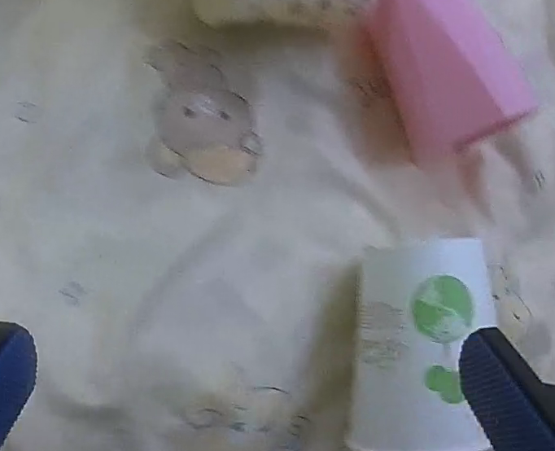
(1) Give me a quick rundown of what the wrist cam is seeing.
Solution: A pale, wrinkled fabric with cartoon animal prints fills the view. A pink faceted object lies at the upper right, and a white cup-like object with green round markings is at the lower right. Dark gripper tips poke in at the left and right edges, and part of a pale item shows at the top.
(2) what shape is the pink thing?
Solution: Tapered with flat, faceted sides
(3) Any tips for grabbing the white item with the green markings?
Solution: Close the jaws gently around its sides so it doesn't get crushed or slip.
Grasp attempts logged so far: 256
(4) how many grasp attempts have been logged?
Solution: 256 grasp attempts have been logged so far.
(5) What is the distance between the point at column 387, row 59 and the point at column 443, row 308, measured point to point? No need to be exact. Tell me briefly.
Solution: Looks like 5 inches.
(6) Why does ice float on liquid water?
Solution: Ice is less dense than liquid water because its molecules spread out into an open crystal structure when it freezes.
